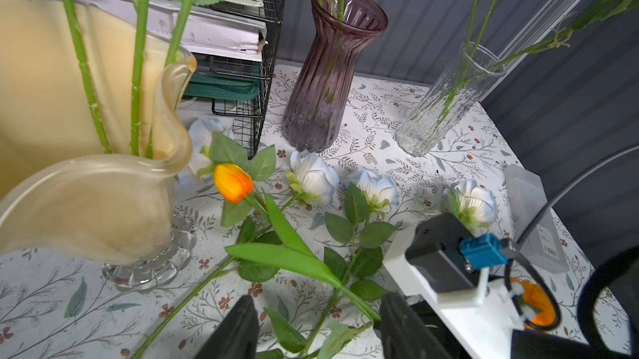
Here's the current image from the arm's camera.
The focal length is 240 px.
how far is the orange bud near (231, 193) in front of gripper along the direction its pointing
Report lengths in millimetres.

149 mm

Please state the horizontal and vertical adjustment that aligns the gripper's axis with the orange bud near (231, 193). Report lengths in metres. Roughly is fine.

Left 0.09 m; down 0.05 m

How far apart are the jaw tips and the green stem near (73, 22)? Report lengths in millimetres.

187 mm

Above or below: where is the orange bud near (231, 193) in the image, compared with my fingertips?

Above

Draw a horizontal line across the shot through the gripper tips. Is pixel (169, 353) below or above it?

Below

